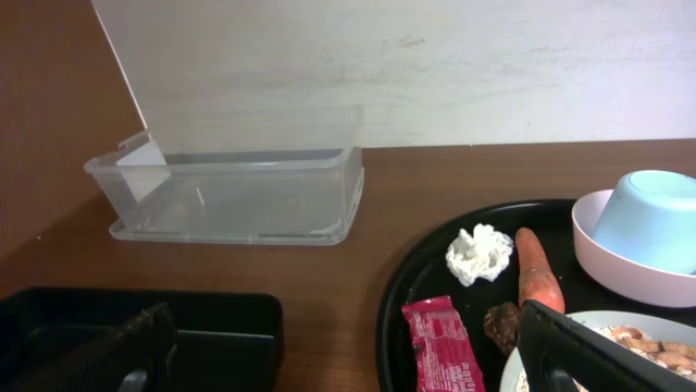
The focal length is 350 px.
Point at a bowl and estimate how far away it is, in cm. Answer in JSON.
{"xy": [654, 286], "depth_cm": 26.7}
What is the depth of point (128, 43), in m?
0.609
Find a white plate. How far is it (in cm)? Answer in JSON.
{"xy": [663, 330], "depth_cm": 24.4}
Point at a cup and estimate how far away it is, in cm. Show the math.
Location: (644, 230)
Opposite edges: (641, 263), (663, 171)
Size in the image = sqrt((663 - 641)**2 + (263 - 171)**2) = 95 px
Physical size ~ 7.7 cm
Distance = focal length * physical size / size in the image = 350 * 7.7 / 95 = 28.4 cm
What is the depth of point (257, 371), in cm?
26.7
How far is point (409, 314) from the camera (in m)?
0.288
